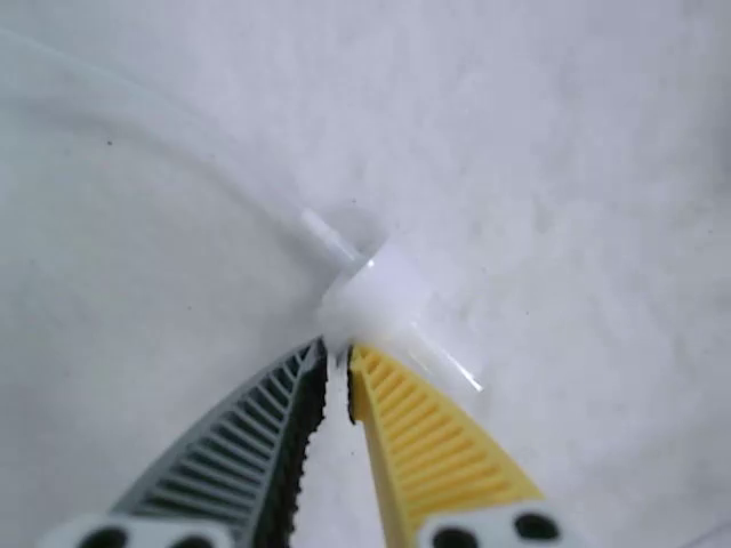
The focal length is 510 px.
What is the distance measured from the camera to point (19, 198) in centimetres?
14.6

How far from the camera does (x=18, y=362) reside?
15.5 centimetres

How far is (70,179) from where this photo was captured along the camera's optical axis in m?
0.143

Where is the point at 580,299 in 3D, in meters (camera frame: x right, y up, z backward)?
(0.054, -0.007, -0.131)

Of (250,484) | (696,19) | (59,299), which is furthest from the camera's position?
(59,299)

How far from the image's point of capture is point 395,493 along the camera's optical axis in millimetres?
84

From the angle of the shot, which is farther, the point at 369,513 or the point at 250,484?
the point at 369,513

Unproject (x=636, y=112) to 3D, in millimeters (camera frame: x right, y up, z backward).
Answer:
(63, 38, -122)

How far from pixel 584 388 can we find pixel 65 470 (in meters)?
0.155

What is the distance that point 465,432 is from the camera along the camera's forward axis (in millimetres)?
95

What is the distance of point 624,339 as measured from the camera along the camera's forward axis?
0.132m

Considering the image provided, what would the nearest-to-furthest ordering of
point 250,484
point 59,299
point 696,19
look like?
point 250,484 < point 696,19 < point 59,299

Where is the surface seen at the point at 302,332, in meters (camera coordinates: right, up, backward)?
(-0.018, -0.016, -0.143)

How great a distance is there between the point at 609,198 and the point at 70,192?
14.3 cm

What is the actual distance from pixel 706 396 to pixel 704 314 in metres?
0.022

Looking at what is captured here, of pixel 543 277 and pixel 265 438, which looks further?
pixel 543 277

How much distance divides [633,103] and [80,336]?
16.0cm

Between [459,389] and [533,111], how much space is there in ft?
0.239

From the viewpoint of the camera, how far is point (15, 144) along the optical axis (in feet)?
0.468

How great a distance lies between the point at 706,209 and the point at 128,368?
0.159 meters

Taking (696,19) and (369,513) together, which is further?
(369,513)

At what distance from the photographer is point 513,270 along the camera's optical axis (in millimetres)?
132

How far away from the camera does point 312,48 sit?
0.129m
